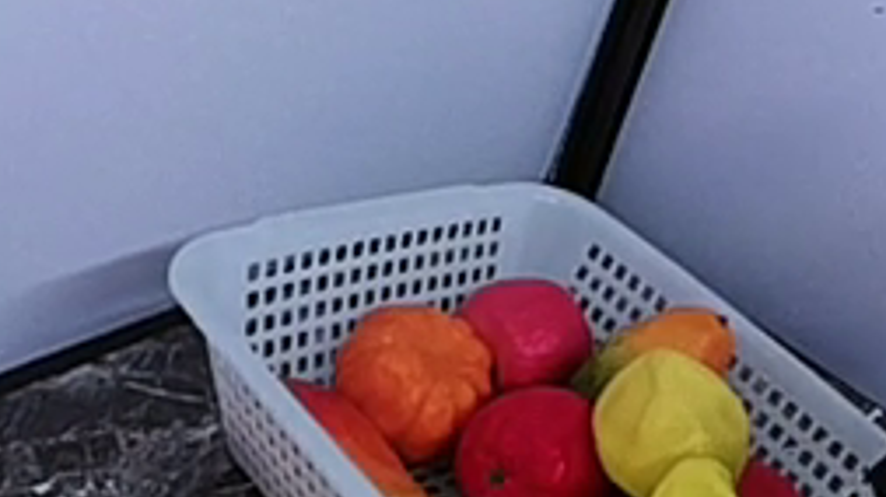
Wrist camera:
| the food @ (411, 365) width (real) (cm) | 7 |
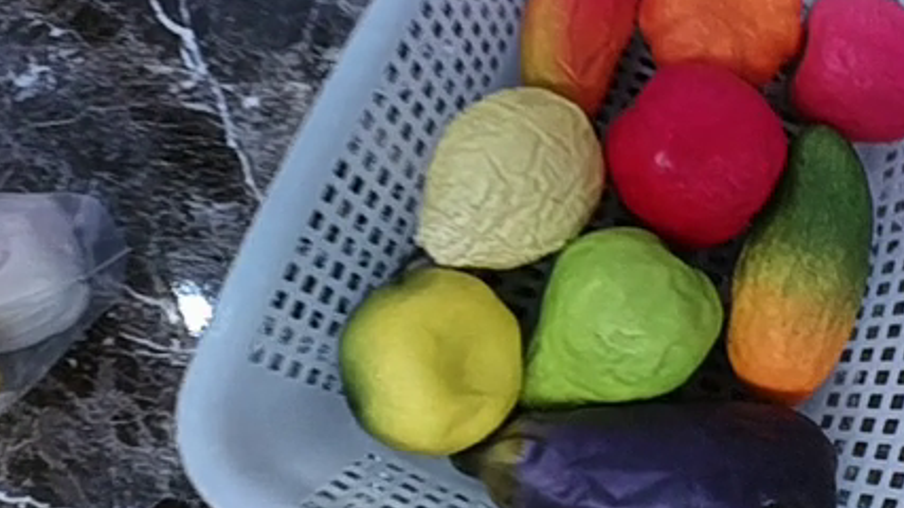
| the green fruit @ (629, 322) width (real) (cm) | 7 |
